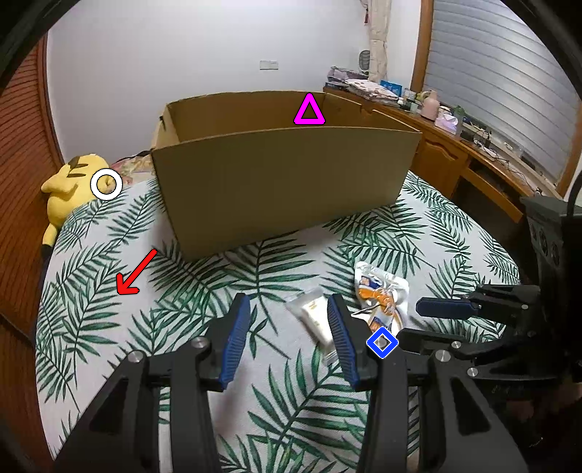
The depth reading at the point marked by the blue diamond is 7.5 cm.
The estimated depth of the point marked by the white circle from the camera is 72.6 cm.
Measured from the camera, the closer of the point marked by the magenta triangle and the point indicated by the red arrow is the point indicated by the red arrow.
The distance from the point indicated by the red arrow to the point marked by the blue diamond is 23.1 cm.
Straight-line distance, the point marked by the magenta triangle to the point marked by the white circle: 92.5 cm.
